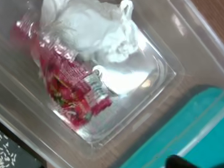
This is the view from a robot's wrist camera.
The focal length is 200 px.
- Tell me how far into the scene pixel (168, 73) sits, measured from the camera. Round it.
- Somewhere near 30 cm.
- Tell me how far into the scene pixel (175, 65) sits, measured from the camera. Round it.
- Somewhere near 29 cm.
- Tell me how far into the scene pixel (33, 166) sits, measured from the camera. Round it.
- Somewhere near 27 cm.
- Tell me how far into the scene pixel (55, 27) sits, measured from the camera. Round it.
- Somewhere near 20 cm.
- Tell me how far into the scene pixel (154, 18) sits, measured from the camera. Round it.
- Somewhere near 27 cm.
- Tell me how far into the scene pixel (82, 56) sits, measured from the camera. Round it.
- Somewhere near 21 cm.
